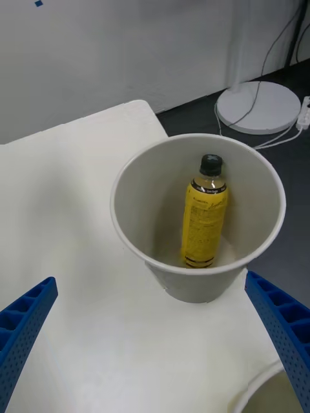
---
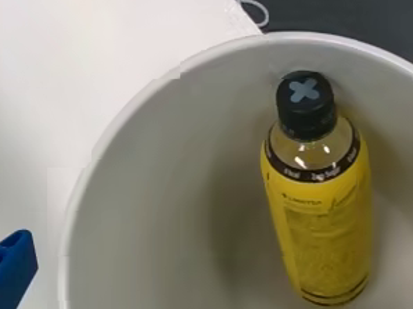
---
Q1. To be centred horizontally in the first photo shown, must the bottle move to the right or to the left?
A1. left

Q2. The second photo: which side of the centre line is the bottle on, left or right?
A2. right

